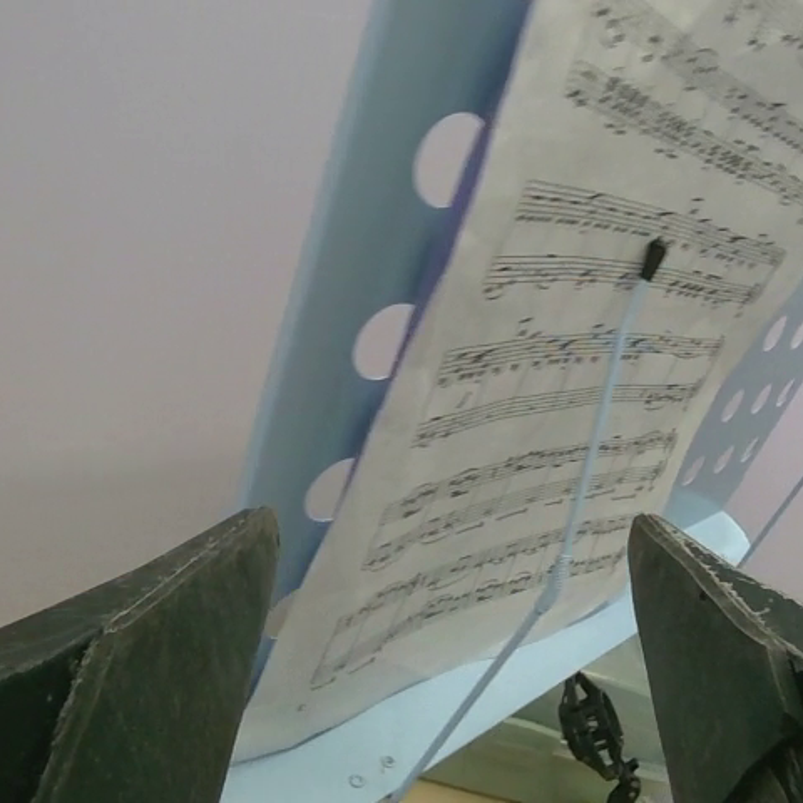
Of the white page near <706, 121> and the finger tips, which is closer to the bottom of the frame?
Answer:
the finger tips
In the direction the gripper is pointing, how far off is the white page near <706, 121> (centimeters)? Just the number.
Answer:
10.6
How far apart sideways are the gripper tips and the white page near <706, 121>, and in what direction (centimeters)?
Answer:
6.7 to the right
